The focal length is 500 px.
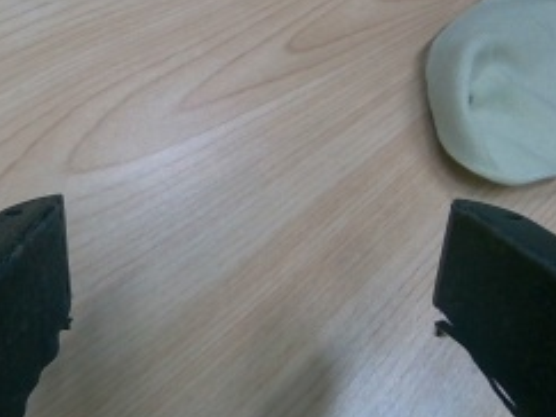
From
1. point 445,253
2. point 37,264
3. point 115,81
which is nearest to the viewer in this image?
point 37,264

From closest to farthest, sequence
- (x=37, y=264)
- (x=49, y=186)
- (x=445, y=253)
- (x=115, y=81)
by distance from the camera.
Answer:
1. (x=37, y=264)
2. (x=445, y=253)
3. (x=49, y=186)
4. (x=115, y=81)

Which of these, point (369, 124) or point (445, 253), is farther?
point (369, 124)

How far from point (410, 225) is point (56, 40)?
0.119 m

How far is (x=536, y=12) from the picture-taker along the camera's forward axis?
0.219m

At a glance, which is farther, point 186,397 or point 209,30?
point 209,30

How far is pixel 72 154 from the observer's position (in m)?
0.125

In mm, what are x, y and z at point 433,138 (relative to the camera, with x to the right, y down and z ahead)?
(50, -23, 172)

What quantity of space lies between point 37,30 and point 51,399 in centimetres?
10.9

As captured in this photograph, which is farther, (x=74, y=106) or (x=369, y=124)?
(x=369, y=124)

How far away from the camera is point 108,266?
11.2 cm

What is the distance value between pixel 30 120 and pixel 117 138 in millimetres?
24

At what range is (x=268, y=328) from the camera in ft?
0.386

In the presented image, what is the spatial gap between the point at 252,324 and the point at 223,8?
115 mm

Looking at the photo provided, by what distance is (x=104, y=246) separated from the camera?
0.115 metres

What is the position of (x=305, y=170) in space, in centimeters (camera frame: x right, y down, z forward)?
(0.7, -1.1, 14.7)

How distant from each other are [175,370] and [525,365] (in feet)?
0.214

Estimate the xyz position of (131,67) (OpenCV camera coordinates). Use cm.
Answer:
(-4.5, -4.3, 14.7)

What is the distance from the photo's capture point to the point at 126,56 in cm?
14.9

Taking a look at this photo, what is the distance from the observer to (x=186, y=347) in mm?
109

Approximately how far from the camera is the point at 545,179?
17.8cm

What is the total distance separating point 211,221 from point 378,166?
5.8cm

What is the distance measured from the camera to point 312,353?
0.118 m
